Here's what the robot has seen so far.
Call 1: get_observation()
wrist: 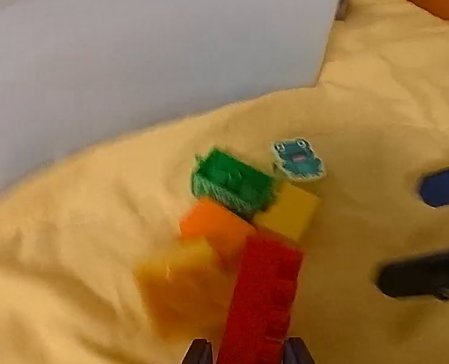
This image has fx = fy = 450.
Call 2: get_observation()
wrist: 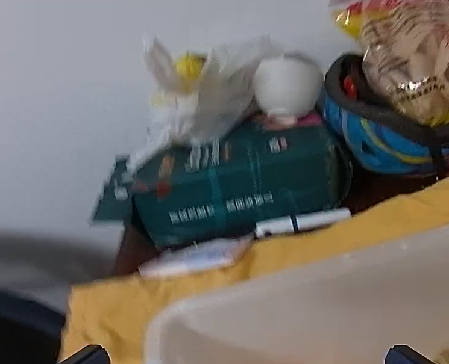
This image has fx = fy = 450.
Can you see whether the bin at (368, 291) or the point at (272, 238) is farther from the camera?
point at (272, 238)
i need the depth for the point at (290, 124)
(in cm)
58.9
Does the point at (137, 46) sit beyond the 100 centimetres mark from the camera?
No.
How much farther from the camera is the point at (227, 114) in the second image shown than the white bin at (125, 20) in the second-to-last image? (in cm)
40.2
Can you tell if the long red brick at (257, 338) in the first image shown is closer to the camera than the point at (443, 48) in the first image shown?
Yes.
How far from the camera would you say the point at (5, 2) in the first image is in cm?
15.3
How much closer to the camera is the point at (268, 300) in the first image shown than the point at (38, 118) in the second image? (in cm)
54.8
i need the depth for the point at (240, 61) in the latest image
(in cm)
55.8
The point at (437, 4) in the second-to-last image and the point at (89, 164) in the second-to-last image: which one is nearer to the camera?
point at (89, 164) in the second-to-last image
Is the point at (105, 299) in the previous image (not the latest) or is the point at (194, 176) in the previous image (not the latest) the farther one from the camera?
point at (194, 176) in the previous image (not the latest)
